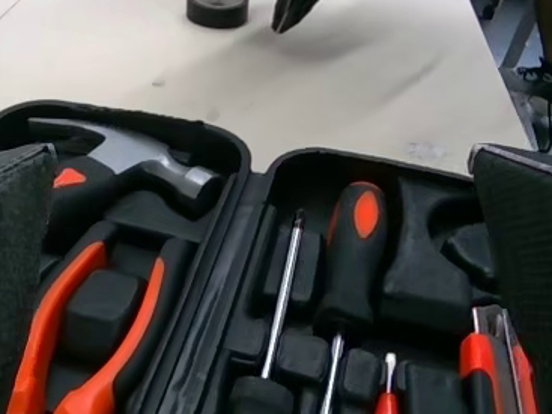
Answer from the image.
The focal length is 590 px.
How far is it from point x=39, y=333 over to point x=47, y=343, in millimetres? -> 5 mm
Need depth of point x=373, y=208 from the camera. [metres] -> 0.271 m
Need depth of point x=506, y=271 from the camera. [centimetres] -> 9.2 cm
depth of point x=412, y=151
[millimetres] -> 373 mm
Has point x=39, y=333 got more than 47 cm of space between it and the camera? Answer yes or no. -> no
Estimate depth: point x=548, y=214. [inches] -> 3.1 in
